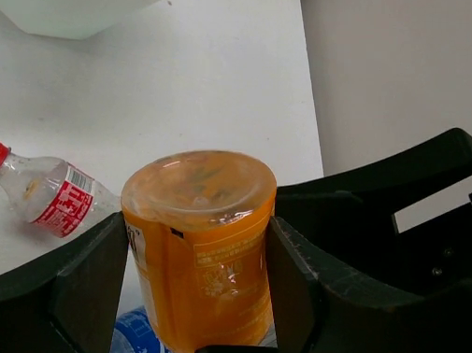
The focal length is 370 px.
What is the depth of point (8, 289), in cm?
7.4
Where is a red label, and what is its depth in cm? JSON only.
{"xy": [68, 208], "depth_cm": 30.4}
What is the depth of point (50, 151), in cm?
35.5
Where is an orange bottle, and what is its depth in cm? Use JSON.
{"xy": [199, 206], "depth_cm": 12.6}
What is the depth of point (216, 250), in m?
0.121
